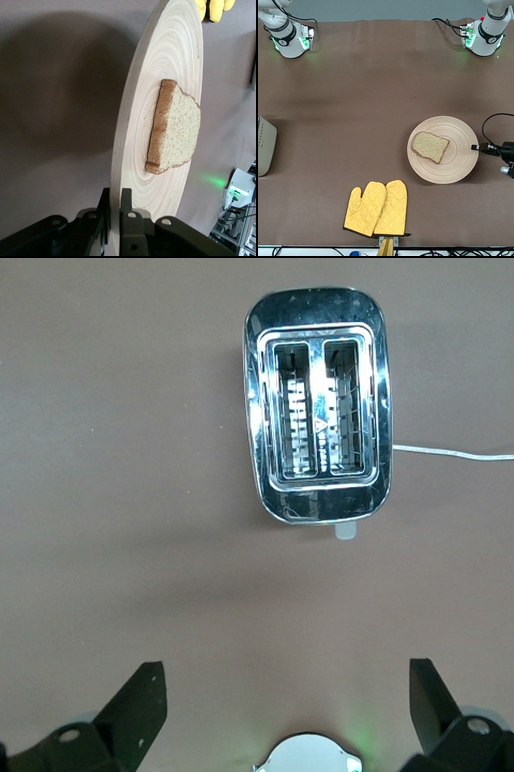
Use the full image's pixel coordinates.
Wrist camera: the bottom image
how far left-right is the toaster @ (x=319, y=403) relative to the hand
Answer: 1.8 cm to the right.
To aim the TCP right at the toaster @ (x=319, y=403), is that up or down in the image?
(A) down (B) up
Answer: B
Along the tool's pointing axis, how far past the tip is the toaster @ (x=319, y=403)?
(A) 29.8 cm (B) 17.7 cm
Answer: A
